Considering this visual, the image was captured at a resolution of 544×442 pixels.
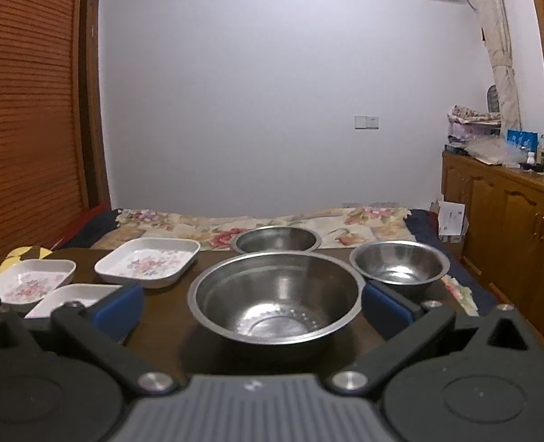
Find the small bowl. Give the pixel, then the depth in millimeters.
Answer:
(398, 264), 457 millimeters

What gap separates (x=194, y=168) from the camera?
7.848ft

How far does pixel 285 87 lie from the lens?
217.5 centimetres

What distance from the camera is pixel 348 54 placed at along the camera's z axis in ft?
6.796

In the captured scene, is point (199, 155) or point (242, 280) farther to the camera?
point (199, 155)

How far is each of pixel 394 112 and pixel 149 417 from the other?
2441 millimetres

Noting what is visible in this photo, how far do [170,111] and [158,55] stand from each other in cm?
45.4

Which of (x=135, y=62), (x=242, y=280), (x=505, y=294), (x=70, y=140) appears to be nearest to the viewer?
(x=242, y=280)

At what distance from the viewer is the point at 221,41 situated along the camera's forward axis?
6.872 feet

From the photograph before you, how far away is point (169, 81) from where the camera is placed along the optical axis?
7.229 ft

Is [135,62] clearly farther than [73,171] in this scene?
Yes

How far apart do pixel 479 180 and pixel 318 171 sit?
1131 mm

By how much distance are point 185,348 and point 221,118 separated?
2.148 m

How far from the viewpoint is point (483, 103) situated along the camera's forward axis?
2.059 metres

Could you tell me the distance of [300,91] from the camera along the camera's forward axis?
2177 mm

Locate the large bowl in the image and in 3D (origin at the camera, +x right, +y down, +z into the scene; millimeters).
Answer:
(274,298), at (4, 94, 395)

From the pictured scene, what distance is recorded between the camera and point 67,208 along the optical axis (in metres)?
1.262

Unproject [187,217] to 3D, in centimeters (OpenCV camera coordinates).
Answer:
(-44.4, -1.5, 169.4)

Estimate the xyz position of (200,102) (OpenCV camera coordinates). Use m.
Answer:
(-0.516, -0.855, 2.241)
